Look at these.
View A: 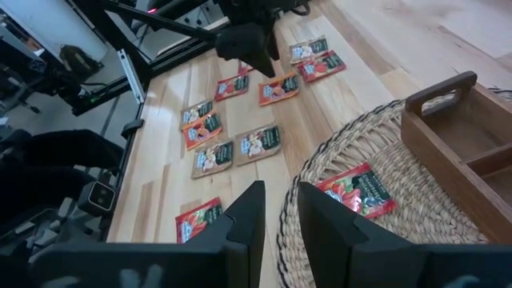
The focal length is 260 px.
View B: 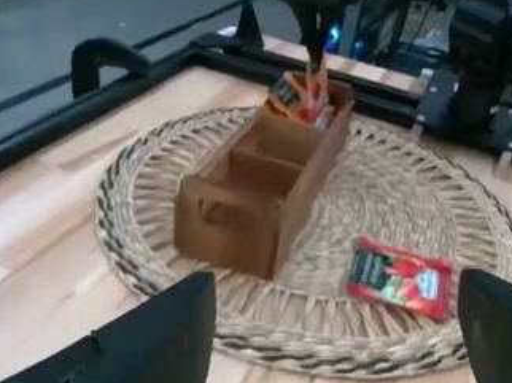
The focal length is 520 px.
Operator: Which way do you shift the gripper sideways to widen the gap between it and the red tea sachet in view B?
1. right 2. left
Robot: 2
